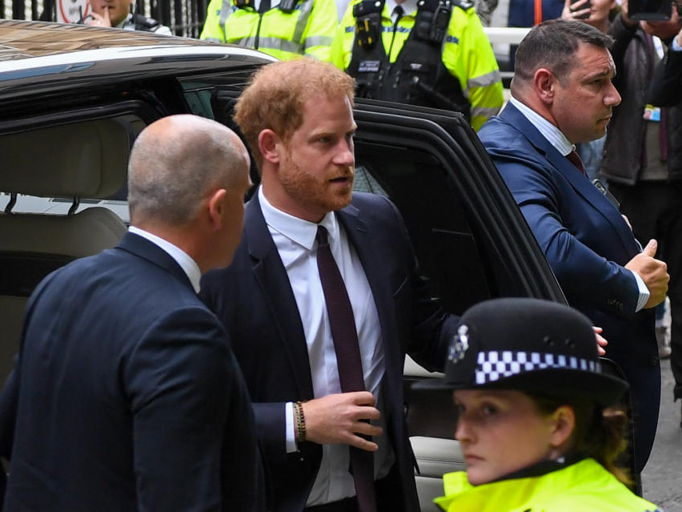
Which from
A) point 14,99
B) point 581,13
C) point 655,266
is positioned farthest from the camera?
point 581,13

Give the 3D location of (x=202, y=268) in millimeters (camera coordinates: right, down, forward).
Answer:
(-249, 23, 4372)

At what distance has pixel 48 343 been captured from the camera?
4.19 metres

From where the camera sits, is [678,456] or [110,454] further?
[678,456]

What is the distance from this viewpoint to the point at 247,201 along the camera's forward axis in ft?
20.1

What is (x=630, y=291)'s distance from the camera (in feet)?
22.2

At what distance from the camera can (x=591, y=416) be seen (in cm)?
347

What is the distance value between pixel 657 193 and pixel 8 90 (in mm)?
7712

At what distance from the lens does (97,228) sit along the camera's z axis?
7.00 metres

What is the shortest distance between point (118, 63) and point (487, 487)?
2.56 meters

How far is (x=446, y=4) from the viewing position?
12140mm

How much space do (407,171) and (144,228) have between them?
6.66 feet

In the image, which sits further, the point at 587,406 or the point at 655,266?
the point at 655,266

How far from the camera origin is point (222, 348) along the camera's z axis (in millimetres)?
4032

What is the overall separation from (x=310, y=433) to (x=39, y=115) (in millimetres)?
967

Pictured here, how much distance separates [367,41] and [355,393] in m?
7.11

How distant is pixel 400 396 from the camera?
17.7ft

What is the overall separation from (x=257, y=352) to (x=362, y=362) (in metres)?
0.32

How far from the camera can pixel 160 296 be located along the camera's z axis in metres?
4.04

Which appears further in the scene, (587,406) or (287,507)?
(287,507)

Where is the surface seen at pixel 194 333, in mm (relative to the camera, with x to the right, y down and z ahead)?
(-240, 127, 3967)

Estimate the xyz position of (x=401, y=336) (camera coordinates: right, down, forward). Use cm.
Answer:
(14, 18, 551)

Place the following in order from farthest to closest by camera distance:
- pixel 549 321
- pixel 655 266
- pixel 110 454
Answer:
pixel 655 266, pixel 110 454, pixel 549 321
